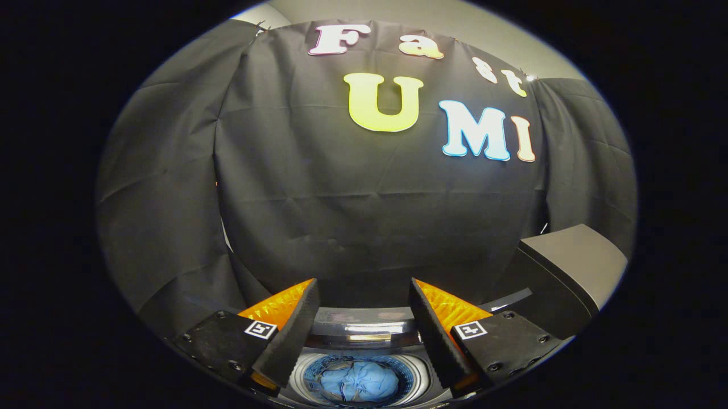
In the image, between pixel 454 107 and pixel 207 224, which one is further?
pixel 454 107

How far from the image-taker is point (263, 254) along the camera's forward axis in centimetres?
60.5

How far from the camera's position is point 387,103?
0.593 meters

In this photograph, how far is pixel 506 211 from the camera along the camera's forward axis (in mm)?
744

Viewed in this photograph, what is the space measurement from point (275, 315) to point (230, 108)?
739 millimetres

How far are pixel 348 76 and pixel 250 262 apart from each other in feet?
3.016

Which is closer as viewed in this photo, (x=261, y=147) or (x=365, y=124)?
(x=261, y=147)

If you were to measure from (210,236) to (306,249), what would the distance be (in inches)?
14.41

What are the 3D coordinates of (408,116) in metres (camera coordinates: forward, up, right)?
(0.613, 0.418, 0.154)

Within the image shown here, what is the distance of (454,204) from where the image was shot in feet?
2.311

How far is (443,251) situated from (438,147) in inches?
19.79

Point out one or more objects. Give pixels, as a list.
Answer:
- blue clothes (358, 381)
- lid (569, 272)
- washing machine (421, 378)

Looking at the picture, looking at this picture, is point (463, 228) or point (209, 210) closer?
point (209, 210)

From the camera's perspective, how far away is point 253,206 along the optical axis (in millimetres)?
549

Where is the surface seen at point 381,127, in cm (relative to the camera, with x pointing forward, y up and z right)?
(61.4, 35.4, 5.0)

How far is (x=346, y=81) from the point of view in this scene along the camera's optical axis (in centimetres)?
53.8

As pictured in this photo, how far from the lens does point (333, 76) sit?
52.0 centimetres

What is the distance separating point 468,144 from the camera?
2.144ft
